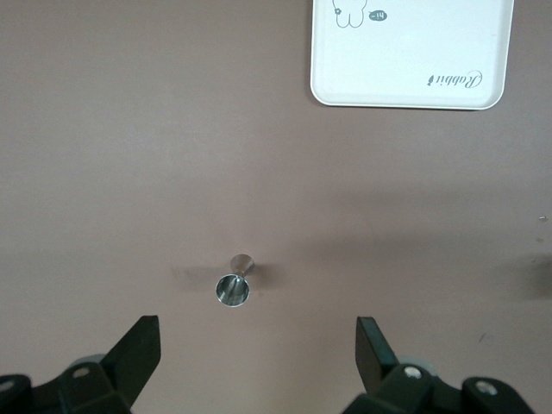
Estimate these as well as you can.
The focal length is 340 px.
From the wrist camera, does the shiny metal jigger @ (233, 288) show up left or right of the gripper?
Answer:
left
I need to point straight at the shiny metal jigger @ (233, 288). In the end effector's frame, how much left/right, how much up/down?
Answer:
left: 5.6 cm, down: 7.8 cm
